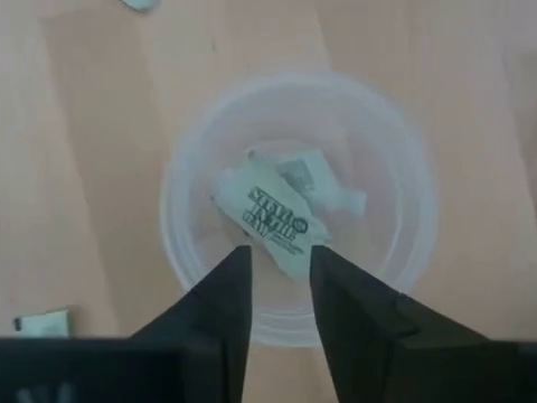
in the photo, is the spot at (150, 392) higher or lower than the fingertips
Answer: lower
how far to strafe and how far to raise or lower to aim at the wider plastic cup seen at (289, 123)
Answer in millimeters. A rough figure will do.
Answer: right 14mm / up 27mm
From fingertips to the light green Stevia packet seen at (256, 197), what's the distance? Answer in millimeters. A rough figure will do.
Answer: 71mm
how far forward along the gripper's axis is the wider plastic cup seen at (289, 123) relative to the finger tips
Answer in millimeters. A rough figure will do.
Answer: 95mm
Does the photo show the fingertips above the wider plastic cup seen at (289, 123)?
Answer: no
